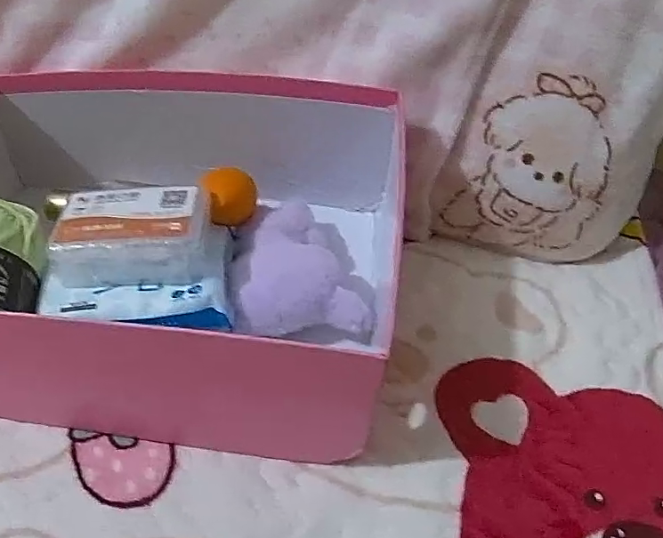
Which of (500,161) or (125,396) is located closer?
(125,396)

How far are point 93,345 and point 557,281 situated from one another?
1.014 feet

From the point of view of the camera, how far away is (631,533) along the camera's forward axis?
315 mm

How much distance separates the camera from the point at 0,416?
1.045ft

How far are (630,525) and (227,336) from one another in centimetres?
24.4

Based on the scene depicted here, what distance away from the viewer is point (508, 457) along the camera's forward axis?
34.3 cm

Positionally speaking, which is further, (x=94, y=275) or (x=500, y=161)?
(x=500, y=161)

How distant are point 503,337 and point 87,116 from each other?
0.974 feet

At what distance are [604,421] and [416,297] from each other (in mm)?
140

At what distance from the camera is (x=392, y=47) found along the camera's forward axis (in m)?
0.402

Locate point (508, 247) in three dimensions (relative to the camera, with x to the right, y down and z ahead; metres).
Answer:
(0.123, -0.018, 0.449)

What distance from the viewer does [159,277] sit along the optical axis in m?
0.344

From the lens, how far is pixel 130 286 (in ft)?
1.135

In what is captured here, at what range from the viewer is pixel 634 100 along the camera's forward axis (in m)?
0.386

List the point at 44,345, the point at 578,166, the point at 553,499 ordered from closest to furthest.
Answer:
the point at 44,345 < the point at 553,499 < the point at 578,166

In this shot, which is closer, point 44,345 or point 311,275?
point 44,345

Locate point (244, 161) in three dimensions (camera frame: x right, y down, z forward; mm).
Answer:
(-56, -73, 431)

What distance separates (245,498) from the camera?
1.050 ft

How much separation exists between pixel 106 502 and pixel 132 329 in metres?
0.111

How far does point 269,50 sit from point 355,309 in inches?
6.97

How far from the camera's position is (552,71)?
1.276 ft

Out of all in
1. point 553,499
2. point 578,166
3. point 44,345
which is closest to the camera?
point 44,345

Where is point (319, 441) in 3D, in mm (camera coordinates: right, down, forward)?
(-6, 84, 312)
